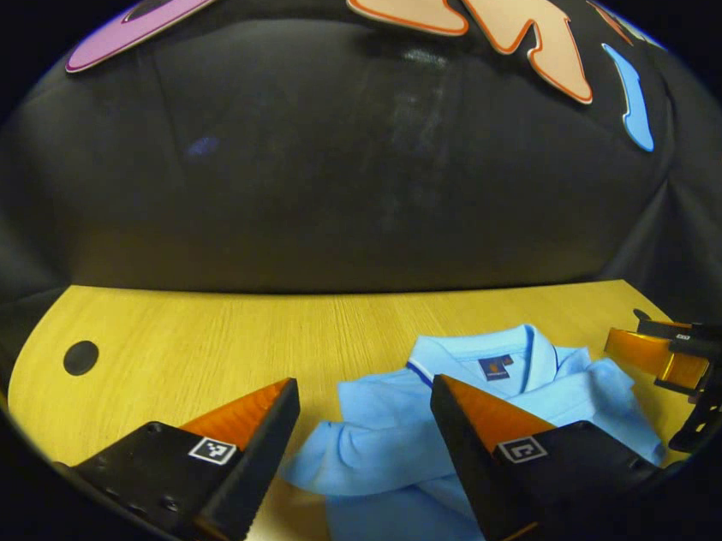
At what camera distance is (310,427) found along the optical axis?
154 millimetres

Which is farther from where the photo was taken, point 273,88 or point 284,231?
point 284,231

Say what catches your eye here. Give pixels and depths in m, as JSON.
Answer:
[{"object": "light blue polo shirt", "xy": [409, 439], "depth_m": 0.142}, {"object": "wooden table", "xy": [204, 345], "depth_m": 0.195}, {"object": "black booth wall", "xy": [366, 174], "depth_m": 0.214}]

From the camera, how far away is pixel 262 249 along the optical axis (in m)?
0.237

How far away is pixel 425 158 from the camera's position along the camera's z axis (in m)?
0.213

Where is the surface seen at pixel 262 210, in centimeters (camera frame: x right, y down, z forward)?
(-8.3, -5.7, 21.4)

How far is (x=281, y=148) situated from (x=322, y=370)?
0.197 m

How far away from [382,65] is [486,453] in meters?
0.269

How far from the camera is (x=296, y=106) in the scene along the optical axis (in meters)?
0.167

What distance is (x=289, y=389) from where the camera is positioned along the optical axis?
0.126m

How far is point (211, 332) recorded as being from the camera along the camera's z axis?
0.689 feet

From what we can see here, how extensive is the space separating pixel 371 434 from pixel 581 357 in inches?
9.34

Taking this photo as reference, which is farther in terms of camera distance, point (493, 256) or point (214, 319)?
point (493, 256)

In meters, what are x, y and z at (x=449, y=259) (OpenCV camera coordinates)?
(0.097, -0.013, 0.289)

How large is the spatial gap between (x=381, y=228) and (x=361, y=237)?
21 mm

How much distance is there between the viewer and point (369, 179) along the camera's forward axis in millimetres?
217

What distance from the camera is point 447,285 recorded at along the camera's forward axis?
0.314 metres

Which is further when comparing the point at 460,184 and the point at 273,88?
the point at 460,184
